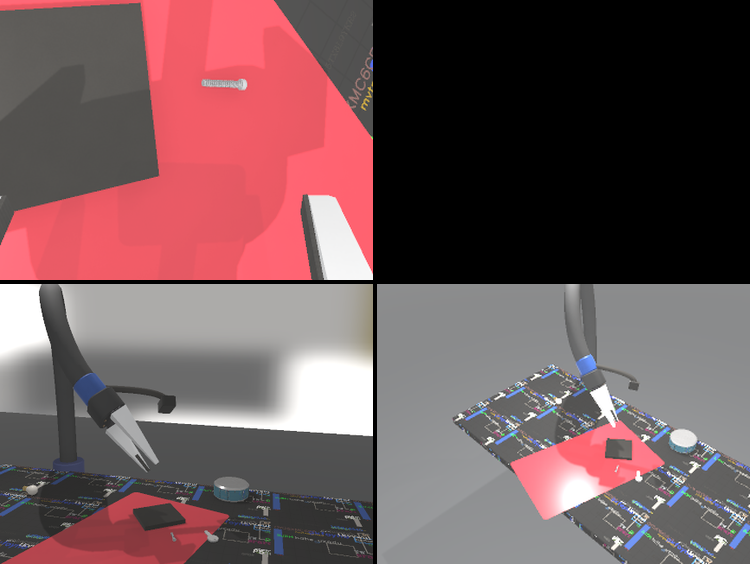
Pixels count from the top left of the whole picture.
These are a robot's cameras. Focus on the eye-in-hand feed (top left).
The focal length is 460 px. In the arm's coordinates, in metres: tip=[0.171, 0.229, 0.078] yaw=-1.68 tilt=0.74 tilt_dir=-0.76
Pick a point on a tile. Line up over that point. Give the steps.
Tile: pixel (47, 101)
Going straight down, the gripper lands at: (73, 135)
Gap right in the picture ≈ -0.011 m
Gap up in the picture ≈ 0.016 m
Picture right, in the arm's axes = (cos(yaw), sin(yaw)) = (cos(-1.68), sin(-1.68)) = (-0.109, -0.994)
Picture up, in the arm's axes = (-sin(yaw), cos(yaw)) = (0.994, -0.109)
Move = gap right · picture right + gap up · picture up = -0.011 · (-0.109, -0.994) + 0.016 · (0.994, -0.109) = (0.017, 0.009) m
Goal = tip + move = (0.171, 0.229) + (0.017, 0.009) = (0.188, 0.238) m
Distance to move = √(0.017² + 0.009²) = 0.019 m
Already lined up (within 0.02 m)? 0.019 < 0.02, so yes
